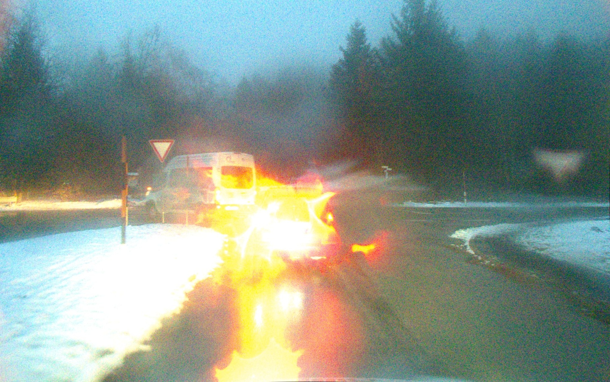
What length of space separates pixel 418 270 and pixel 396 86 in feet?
140

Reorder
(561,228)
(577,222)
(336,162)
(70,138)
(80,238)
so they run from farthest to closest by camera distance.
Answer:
(336,162) → (70,138) → (577,222) → (561,228) → (80,238)

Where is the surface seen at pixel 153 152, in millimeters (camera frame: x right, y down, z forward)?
(-5265, -1146, 17281)

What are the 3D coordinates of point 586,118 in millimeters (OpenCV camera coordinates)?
(5057, -1207, 9373)

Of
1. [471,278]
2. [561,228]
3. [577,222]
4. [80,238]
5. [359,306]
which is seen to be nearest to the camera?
[359,306]

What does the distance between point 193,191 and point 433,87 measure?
35555mm

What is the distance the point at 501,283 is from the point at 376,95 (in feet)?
141

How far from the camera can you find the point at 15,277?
7.11 m

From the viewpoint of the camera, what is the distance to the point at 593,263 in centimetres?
971

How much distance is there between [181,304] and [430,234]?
11.7 meters

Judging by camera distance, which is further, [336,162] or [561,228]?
[336,162]

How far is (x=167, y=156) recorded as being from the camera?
17316mm

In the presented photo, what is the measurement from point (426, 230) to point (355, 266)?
8.33 metres

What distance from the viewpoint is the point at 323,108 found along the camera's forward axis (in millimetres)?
56000

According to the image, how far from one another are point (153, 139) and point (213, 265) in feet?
29.5

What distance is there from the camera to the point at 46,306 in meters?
5.68

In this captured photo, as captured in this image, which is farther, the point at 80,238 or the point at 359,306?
the point at 80,238

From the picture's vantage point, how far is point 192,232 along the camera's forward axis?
1427 cm

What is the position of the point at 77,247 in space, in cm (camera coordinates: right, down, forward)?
(-452, 110, 996)

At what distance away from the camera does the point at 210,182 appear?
63.6 feet

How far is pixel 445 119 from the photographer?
175ft

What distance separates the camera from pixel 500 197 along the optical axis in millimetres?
43718
